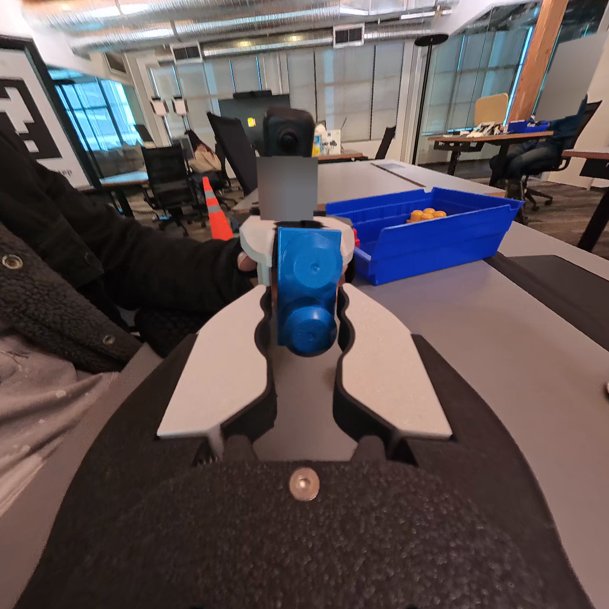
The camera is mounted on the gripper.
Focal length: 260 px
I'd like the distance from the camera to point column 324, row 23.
Approx. 4.667 meters.
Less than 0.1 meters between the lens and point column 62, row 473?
No.
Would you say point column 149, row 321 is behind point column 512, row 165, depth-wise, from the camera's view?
No.
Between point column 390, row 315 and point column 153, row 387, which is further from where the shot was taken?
Point column 390, row 315.
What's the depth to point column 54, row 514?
Approx. 0.187 meters.
